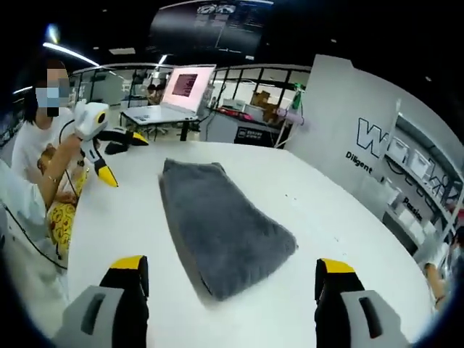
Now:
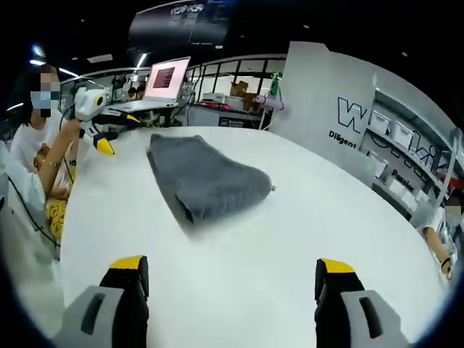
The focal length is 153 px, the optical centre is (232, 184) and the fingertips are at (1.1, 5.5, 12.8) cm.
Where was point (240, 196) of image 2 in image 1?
[261, 266]
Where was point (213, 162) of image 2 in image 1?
[233, 207]
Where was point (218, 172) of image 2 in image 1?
[239, 226]
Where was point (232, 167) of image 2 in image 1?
[254, 218]
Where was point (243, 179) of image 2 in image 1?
[266, 240]
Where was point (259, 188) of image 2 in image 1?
[282, 252]
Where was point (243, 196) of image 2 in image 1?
[265, 265]
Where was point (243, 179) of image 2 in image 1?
[267, 240]
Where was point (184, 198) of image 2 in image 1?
[200, 267]
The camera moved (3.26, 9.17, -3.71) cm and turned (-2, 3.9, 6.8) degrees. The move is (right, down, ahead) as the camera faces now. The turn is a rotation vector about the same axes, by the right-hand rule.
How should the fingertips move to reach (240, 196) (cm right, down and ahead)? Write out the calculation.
Same point in image 1: (261, 266)
Lens distortion: too large to triangulate
Depth ≈ 26.0 cm
Right of the camera = (x - centre x) × depth / focal length = (240 - 232) × 26.0 / 153 = 1.4 cm
Down from the camera = (y - centre y) × depth / focal length = (196 - 184) × 26.0 / 153 = 2.0 cm
From the fingertips = (right, down, depth) - fingertips = (1.4, 2.0, 26.0) - (1.1, 5.5, 12.8) = (0.3, -3.5, 13.2) cm
Between the fingers? no
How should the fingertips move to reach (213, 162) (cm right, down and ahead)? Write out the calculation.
Same point in image 1: (233, 207)
Lens distortion: small
Corrected for the turn = (233, 207) rotated by (2, -3.9, -6.8) degrees = (225, 202)
Shift in y = 202 - 162 = 40 px
Pixels from centre = 202 - 184 = 18 px
Depth = (focal length × move down - pixels from centre × move ahead) / shift = (153 × 9.17 - 18 × (-3.71)) / 40 = (1403.01 - (-66.78)) / 40 = 1469.79 / 40 = 36.7 cm
Right of the camera ≈ -4.7 cm
Down from the camera ≈ -5.6 cm
From the fingertips = (right, down, depth) - fingertips = (-4.7, -5.6, 36.7) - (1.1, 5.5, 12.8) = (-5.8, -11.1, 23.9) cm
Between the fingers? no
